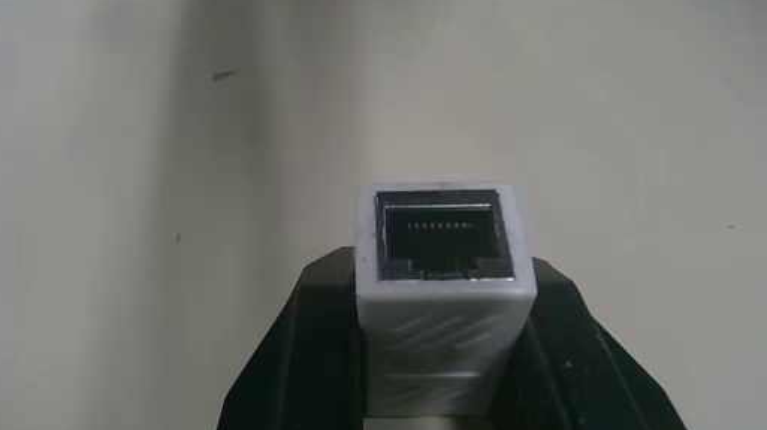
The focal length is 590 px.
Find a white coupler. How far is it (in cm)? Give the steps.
Position in the image: (443, 285)
Edge pixels: (356, 299), (534, 299)
Size in pixels = 534 - 356 = 178 px
True size ~ 2.1 cm
Distance from the camera = focal length * true size / size in pixels = 590 * 2.1 / 178 = 7.0 cm
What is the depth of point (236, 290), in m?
0.106
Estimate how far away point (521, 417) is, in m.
0.071
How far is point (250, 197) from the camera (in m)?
0.119
